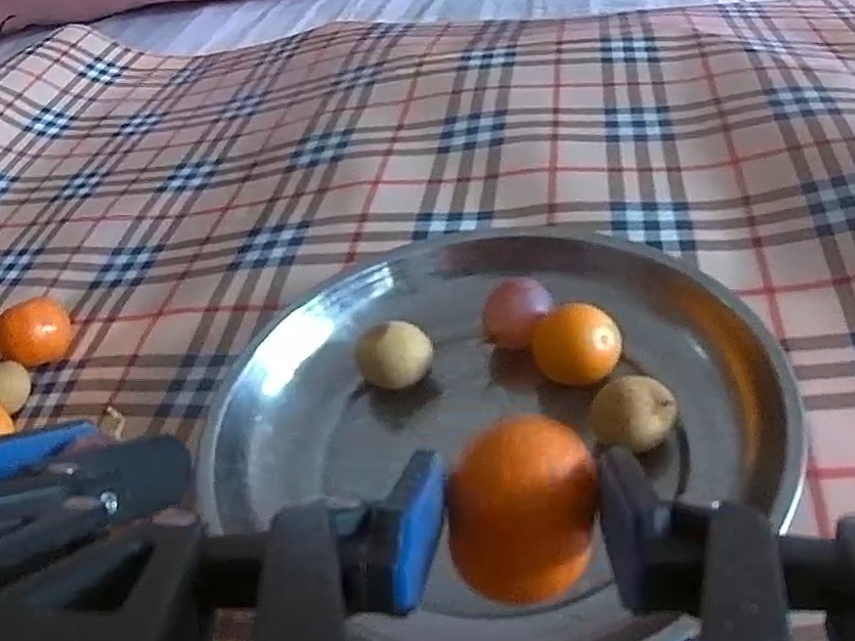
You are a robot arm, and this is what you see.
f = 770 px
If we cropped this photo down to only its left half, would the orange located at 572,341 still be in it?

No.

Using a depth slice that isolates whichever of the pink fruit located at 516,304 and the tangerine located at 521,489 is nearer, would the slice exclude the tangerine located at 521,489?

No.

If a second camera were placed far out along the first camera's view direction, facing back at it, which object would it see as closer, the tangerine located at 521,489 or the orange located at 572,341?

The orange.

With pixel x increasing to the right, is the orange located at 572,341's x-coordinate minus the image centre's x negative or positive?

Positive.

